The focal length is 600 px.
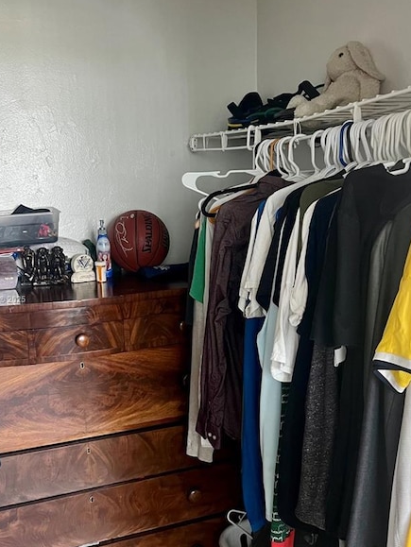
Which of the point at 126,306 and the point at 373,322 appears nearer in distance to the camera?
the point at 373,322

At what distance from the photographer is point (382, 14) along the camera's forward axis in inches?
71.4

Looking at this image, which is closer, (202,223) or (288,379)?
(288,379)

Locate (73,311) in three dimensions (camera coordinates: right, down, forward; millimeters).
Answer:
(-400, 115, 1814)

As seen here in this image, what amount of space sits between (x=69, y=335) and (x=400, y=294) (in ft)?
3.65

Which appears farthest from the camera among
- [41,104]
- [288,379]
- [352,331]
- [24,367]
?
[41,104]

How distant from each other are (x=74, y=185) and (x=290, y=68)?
93cm

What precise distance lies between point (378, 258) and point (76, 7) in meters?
1.68

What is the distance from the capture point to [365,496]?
44.3 inches

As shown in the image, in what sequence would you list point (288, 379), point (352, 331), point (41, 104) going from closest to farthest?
point (352, 331) → point (288, 379) → point (41, 104)

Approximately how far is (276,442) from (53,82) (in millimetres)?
1561

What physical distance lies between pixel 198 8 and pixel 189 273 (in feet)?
3.86

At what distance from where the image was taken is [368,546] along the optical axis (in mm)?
1144

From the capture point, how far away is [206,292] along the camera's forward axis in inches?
69.7

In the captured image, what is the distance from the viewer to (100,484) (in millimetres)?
1918

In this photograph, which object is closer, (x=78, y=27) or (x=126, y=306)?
(x=126, y=306)

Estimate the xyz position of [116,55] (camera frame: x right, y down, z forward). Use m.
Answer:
(-0.34, -0.84, 2.35)

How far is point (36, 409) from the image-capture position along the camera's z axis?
1816 mm

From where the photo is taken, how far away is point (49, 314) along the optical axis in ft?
5.88

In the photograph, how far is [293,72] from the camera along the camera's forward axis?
2.29 m

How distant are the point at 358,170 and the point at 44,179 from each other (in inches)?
55.0

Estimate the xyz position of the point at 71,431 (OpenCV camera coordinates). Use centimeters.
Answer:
(-42, 50, 187)

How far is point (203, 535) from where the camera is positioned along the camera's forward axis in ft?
6.79
